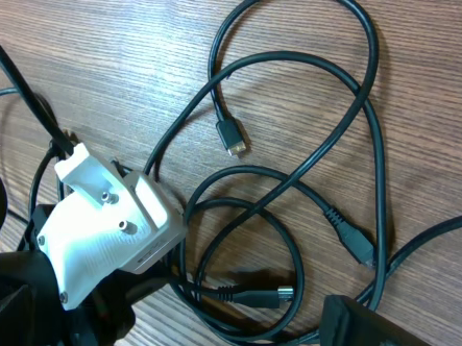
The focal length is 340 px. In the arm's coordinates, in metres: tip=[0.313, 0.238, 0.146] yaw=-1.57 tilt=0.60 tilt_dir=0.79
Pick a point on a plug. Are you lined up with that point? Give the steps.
Plug: pixel (354, 239)
Spot straight below the gripper: (280, 234)
Offset right in the image ≈ 0.046 m
Offset up in the image ≈ 0.001 m
Image right, in the arm's axes = (cos(yaw), sin(yaw)) = (cos(-1.57), sin(-1.57)) = (0.001, -1.000)
Image up, in the arm's axes = (-sin(yaw), cos(yaw)) = (1.000, 0.001)
Move = offset right × image right + offset up × image up = 0.046 × (0.001, -1.000) + 0.001 × (1.000, 0.001) = (0.001, -0.046) m
Target = tip + move = (0.313, 0.238) + (0.001, -0.046) = (0.314, 0.192) m
Length of the move = √(0.001² + (-0.046)²) = 0.046 m
Lined up (within 0.02 m)? 0.046 ≥ 0.02, so no
